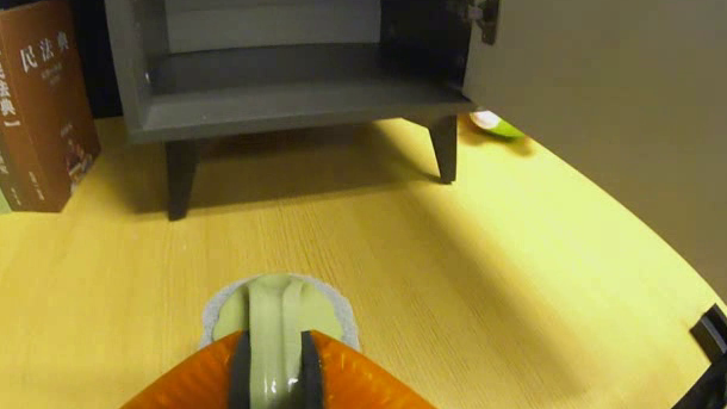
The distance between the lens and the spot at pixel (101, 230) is 0.338 meters.
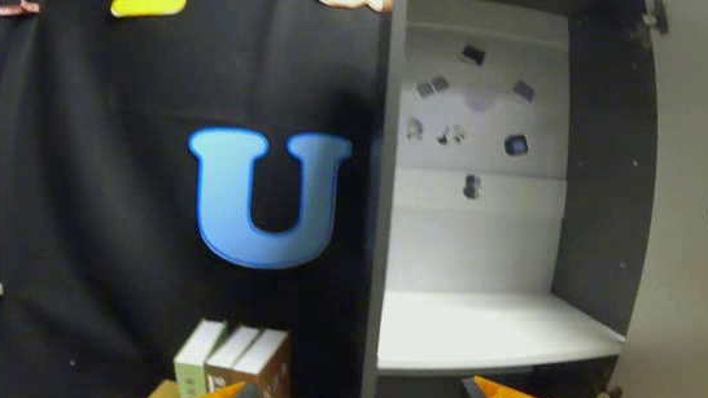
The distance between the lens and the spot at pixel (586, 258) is 0.619 meters.
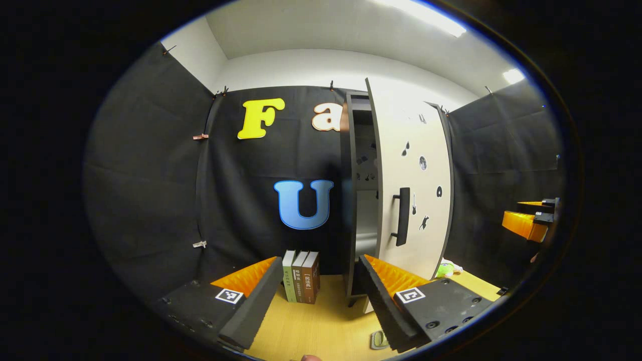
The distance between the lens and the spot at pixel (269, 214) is 0.847 meters.
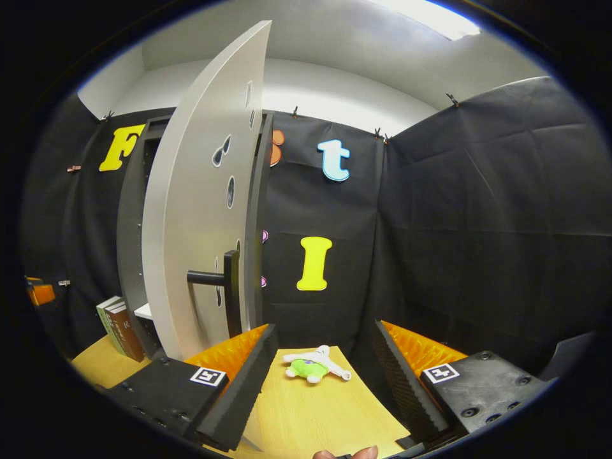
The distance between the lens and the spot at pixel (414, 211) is 0.805 meters.
